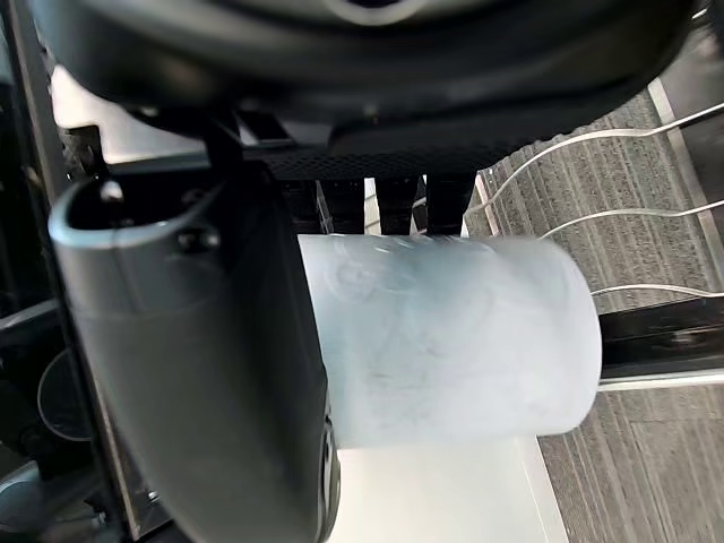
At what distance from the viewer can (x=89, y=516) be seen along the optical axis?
177mm

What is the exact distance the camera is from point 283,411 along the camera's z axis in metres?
0.060

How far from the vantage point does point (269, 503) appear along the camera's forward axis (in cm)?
6.4

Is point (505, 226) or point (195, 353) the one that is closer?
point (195, 353)

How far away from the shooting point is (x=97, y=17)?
0.126ft

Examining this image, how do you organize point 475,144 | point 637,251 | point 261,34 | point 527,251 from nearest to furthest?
point 261,34, point 475,144, point 527,251, point 637,251

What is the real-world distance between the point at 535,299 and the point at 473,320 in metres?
0.019

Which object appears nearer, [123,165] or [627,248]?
[123,165]

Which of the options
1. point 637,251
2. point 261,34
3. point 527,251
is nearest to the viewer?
point 261,34

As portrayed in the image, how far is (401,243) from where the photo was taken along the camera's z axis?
103 mm

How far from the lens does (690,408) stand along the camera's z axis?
529 millimetres

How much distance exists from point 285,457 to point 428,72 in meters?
0.066

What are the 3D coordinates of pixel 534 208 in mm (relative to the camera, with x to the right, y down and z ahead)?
(312, -128, 648)

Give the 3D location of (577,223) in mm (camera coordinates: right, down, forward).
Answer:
(368, -93, 605)

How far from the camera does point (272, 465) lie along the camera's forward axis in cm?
6.0

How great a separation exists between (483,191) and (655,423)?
1.644ft

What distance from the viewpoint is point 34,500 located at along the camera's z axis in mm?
165

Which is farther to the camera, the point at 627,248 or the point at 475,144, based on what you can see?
the point at 627,248

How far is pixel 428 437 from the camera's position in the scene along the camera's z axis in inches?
3.97

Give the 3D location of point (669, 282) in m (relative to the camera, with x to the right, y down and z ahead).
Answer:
(0.473, 0.010, 0.537)

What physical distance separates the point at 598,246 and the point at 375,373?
63.7 cm

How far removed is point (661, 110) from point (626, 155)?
3.00 inches
